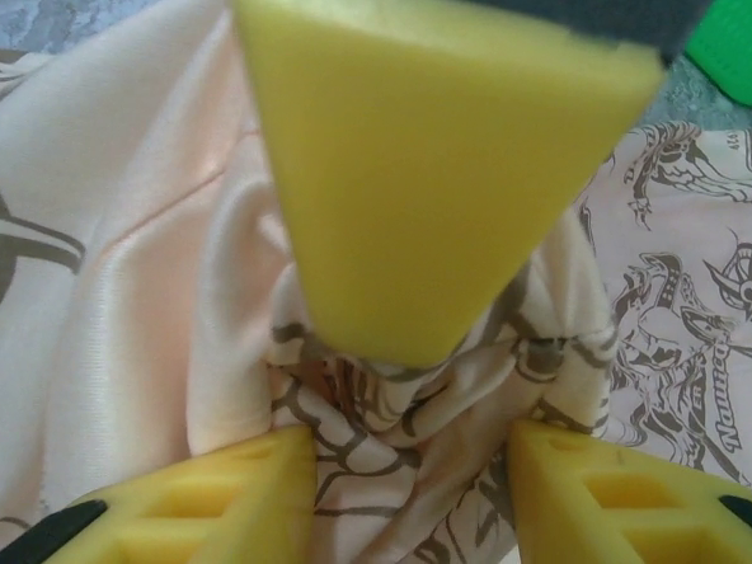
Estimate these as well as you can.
To place the cloth at pixel x=160, y=344 at the green basket at pixel x=751, y=43, the robot would have to move it horizontally to the right in the image.
toward the green basket at pixel x=751, y=43, the camera-relative depth direction for the cloth at pixel x=160, y=344: farther
Gripper direction (vertical, image) to get closer to the cloth at pixel x=160, y=344: up.
Vertical direction in the photo, the cloth at pixel x=160, y=344 to the green basket at pixel x=751, y=43: up.
